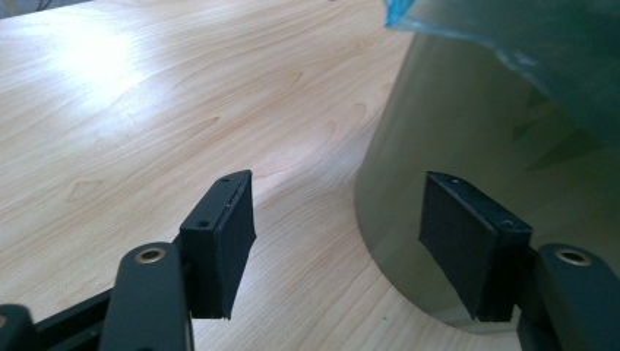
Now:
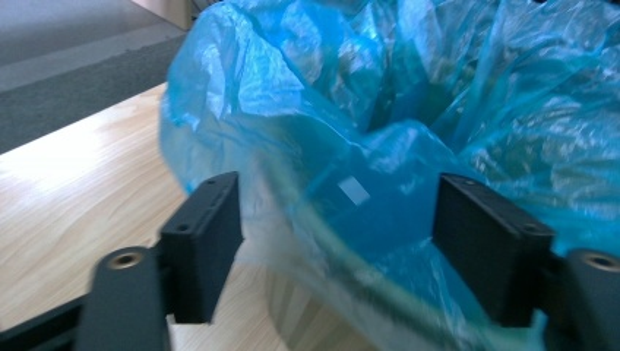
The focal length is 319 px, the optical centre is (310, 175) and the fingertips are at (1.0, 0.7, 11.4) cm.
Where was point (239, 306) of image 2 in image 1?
[320, 210]
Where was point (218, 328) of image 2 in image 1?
[293, 230]
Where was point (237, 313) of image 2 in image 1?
[318, 218]
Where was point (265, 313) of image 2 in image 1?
[354, 224]
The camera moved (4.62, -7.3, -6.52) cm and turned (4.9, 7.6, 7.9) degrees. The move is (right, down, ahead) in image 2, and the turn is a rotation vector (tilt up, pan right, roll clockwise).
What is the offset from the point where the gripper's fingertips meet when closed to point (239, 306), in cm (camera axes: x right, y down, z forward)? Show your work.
Same point in image 1: (320, 210)
Lens distortion: small
With the camera's turn undone = (320, 210) rotated by (-4.9, -7.6, -7.9) degrees = (284, 239)
Shift in y = 239 − 306 = -67 px
Pixels from centre = 239 − 175 = 64 px
Depth = (focal length × move down − pixels from centre × move ahead) ÷ shift = (319 × (-7.3) − 64 × (-6.52)) ÷ (-67) = (-2328.7 − (-417.28)) ÷ (-67) = -1911.42 ÷ (-67) = 28.5 cm
Right of the camera = (x − centre x) × depth ÷ focal length = (239 − 310) × 28.5 ÷ 319 = -6.3 cm
Down from the camera = (y − centre y) × depth ÷ focal length = (306 − 175) × 28.5 ÷ 319 = 11.7 cm
From the fingertips = (right, down, depth) − fingertips = (-6.3, 11.7, 28.5) − (1.0, 0.7, 11.4) = (-7.3, 11.0, 17.1) cm
Between the fingers? no
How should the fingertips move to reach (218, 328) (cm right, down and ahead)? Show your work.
Same point in image 1: (293, 230)
Lens distortion: small
With the camera's turn undone = (293, 230) rotated by (-4.9, -7.6, -7.9) degrees = (259, 264)
Shift in y = 264 − 328 = -64 px
Pixels from centre = 264 − 175 = 89 px
Depth = (focal length × move down − pixels from centre × move ahead) ÷ shift = (319 × (-7.3) − 89 × (-6.52)) ÷ (-64) = (-2328.7 − (-580.28)) ÷ (-64) = -1748.42 ÷ (-64) = 27.3 cm
Right of the camera = (x − centre x) × depth ÷ focal length = (218 − 310) × 27.3 ÷ 319 = -7.9 cm
Down from the camera = (y − centre y) × depth ÷ focal length = (328 − 175) × 27.3 ÷ 319 = 13.1 cm
From the fingertips = (right, down, depth) − fingertips = (-7.9, 13.1, 27.3) − (1.0, 0.7, 11.4) = (-8.9, 12.4, 15.9) cm
Between the fingers? no
